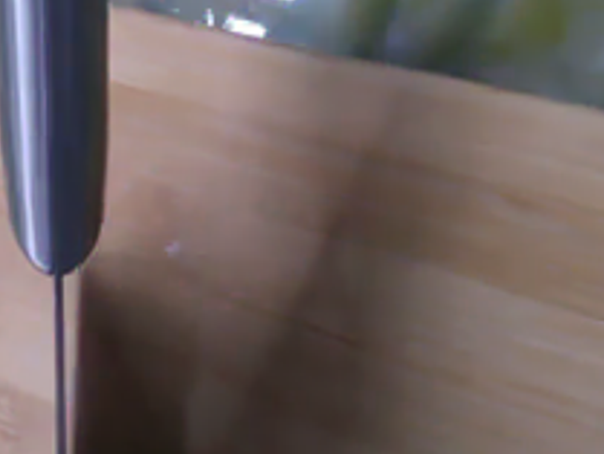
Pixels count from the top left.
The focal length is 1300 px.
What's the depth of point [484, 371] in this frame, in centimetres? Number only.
26.4
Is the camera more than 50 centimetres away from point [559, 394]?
No
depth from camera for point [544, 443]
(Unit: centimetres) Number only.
25.7
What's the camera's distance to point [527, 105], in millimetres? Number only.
267
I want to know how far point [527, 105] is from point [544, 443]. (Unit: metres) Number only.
0.065
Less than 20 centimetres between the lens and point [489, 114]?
No
